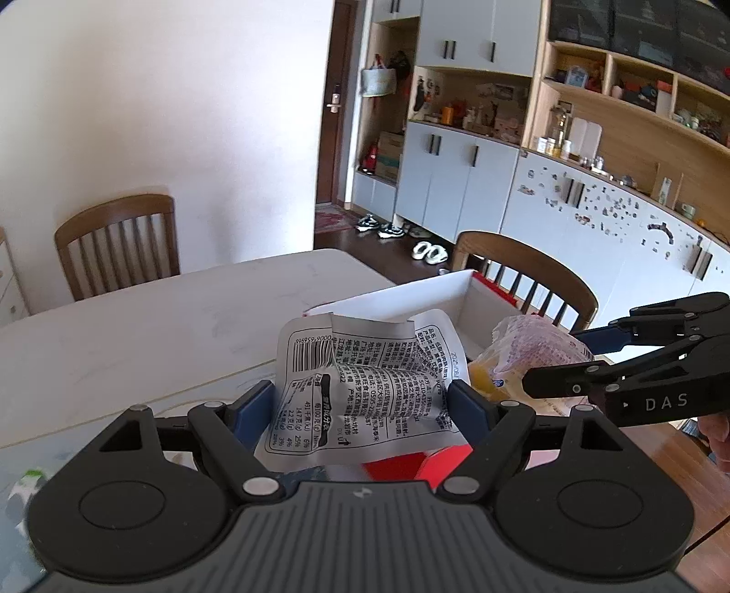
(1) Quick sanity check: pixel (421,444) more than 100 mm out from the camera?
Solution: Yes
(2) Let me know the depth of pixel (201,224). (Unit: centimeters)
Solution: 115.2 cm or so.
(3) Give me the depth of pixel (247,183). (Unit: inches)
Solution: It's 46.4 in away.
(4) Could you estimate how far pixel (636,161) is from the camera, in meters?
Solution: Roughly 1.334 m.
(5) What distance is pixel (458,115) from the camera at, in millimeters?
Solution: 2205 mm or so.
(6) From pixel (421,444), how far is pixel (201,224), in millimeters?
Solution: Roughly 1246 mm.
